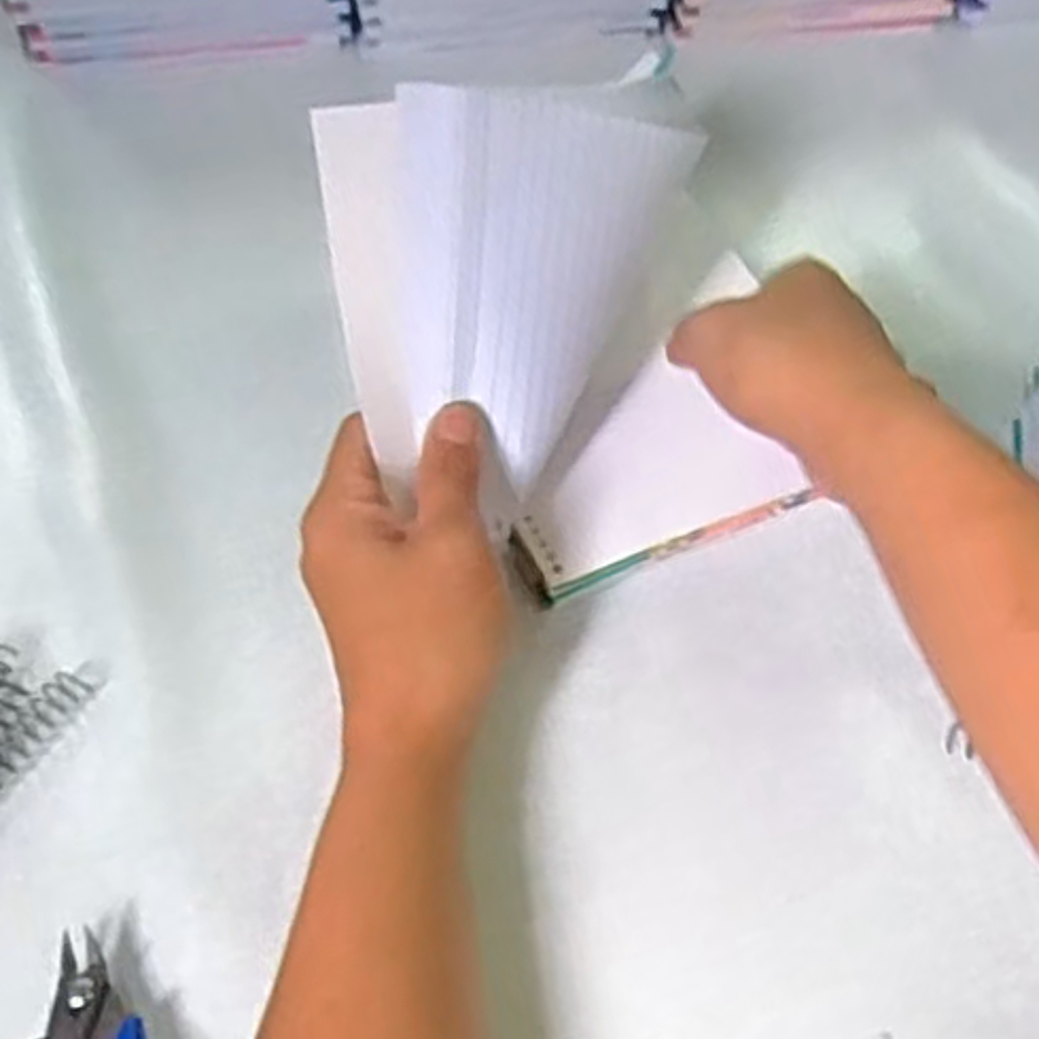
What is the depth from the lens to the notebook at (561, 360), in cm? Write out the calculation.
Edge pixels: (417, 100), (555, 606)
Actual span parallel to the image plane: about 18.1 cm
Apparent span = sqrt((555 - 417)^2 + (606 - 100)^2) = 524 px
Focal length: about 1210 px
Depth = focal length * actual span / apparent span = 1210 * 18.1 / 524 = 41.8 cm
